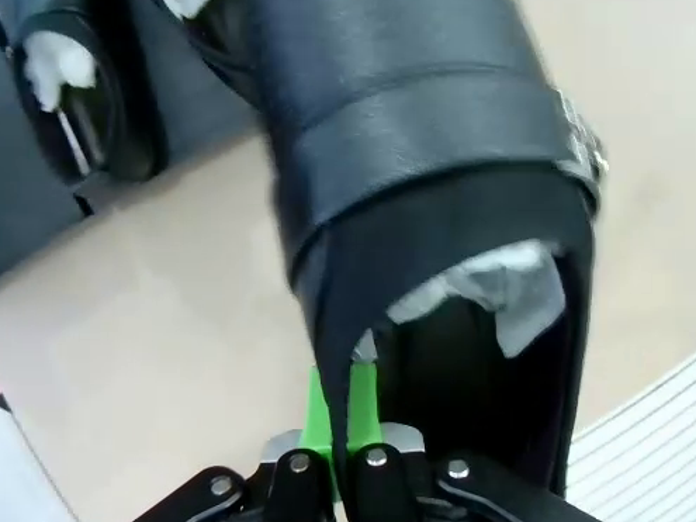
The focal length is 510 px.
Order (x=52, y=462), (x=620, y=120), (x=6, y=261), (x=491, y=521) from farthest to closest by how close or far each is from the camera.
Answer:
(x=52, y=462), (x=620, y=120), (x=6, y=261), (x=491, y=521)

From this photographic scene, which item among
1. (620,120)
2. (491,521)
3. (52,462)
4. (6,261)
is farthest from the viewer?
(52,462)

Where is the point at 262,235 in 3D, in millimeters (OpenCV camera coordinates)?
(-74, -22, 436)

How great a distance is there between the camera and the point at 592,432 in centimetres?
57.8

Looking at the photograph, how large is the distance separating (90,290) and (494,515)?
44.9 centimetres

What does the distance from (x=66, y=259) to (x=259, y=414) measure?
0.237 metres

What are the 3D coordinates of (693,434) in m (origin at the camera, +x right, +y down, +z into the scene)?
(0.492, 0.246, 0.578)

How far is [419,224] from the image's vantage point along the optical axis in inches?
3.46

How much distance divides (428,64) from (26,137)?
384 millimetres

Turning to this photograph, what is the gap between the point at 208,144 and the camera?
0.372 meters

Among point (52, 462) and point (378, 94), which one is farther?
point (52, 462)

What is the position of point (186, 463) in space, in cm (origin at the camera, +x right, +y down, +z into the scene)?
(-15.7, 19.7, 45.3)

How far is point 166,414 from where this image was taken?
1.475 feet

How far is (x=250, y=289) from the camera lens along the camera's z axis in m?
0.440

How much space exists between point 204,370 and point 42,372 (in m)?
0.182

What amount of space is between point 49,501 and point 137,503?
4.785 feet

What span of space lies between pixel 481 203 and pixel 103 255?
0.434 m

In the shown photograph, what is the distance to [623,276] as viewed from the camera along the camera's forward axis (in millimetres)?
433

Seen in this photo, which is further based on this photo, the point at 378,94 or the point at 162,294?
the point at 162,294

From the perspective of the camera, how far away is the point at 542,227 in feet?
0.288

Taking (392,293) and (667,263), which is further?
(667,263)

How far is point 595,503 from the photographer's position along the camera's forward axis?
1.921 feet

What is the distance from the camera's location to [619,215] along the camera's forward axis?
1.409 ft
